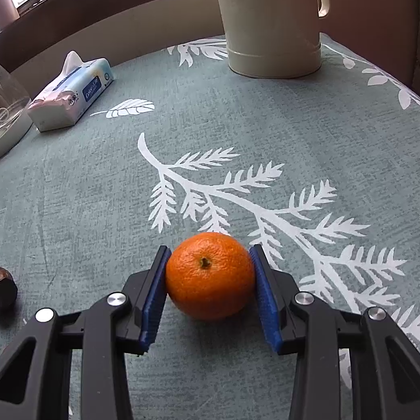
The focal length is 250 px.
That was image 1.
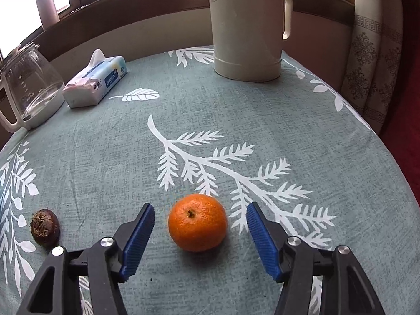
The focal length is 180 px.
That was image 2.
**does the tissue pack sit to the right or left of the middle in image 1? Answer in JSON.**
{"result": "left"}

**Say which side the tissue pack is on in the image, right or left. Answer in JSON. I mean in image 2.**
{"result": "left"}

